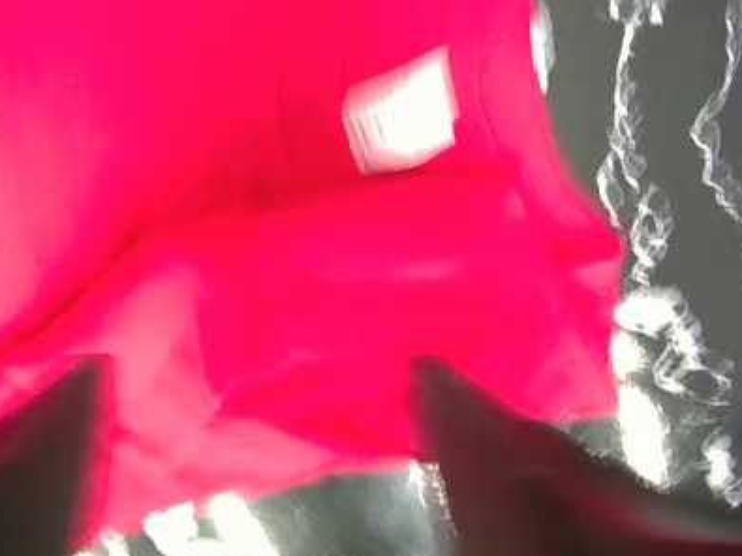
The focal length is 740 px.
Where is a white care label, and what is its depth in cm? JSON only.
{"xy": [399, 117], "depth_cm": 23.6}
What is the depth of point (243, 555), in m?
0.347
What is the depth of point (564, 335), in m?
0.273
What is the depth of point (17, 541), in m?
0.094
